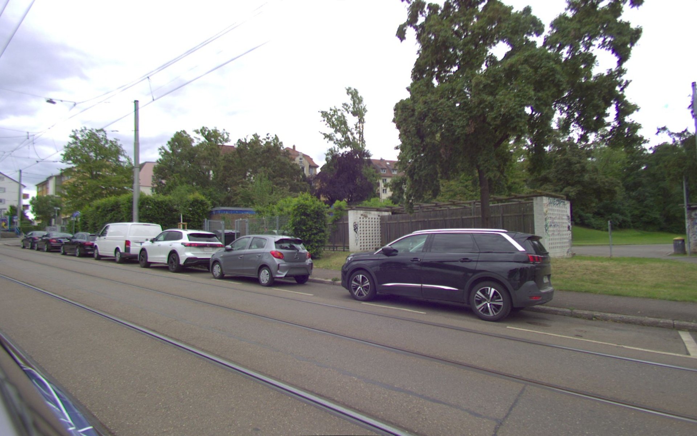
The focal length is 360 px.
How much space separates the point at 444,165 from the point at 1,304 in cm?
1197

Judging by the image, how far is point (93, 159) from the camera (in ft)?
123

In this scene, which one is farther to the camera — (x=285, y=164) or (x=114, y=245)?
(x=285, y=164)

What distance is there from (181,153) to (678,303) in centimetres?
7081

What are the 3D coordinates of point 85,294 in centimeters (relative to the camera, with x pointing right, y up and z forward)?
(-618, -180, 869)

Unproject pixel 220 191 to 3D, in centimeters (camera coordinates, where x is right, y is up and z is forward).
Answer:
(-1888, 380, 5581)

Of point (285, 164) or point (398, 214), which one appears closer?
point (398, 214)

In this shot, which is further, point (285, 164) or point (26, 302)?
point (285, 164)

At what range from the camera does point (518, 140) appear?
8.80 m

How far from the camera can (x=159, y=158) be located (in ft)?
195

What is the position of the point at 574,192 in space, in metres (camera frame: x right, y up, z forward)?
(20.16, 2.10, 31.60)

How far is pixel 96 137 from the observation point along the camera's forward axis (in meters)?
38.6

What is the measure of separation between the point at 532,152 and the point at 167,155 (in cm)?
5881

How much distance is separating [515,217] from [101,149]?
134 feet

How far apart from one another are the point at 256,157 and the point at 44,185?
64.2m

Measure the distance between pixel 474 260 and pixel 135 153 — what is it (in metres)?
25.9

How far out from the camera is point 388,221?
20.9 m

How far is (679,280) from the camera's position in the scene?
921cm

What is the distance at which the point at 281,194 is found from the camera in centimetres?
3737

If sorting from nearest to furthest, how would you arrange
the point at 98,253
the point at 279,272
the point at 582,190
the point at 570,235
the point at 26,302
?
the point at 26,302, the point at 279,272, the point at 570,235, the point at 98,253, the point at 582,190

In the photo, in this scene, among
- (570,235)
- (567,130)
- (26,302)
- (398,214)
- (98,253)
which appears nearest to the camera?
(26,302)

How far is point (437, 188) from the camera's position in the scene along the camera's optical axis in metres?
12.3

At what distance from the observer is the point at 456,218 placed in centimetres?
1770
